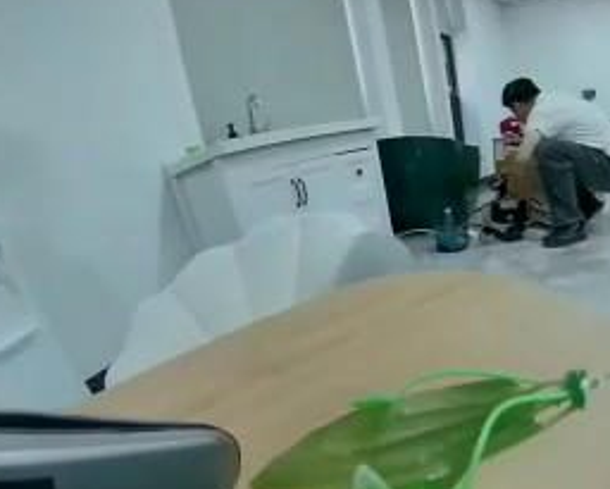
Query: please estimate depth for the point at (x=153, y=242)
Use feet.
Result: Roughly 5.5 feet.
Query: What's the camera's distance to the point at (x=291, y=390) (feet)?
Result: The point at (x=291, y=390) sits about 1.1 feet away.
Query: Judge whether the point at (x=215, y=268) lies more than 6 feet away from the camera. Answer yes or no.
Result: no
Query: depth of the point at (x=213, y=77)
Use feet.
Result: Approximately 6.4 feet.
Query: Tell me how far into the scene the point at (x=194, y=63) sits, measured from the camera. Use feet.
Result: It's roughly 6.2 feet from the lens.
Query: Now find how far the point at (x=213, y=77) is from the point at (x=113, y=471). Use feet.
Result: Roughly 7.1 feet.
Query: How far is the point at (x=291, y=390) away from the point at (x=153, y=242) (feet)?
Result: About 5.0 feet.
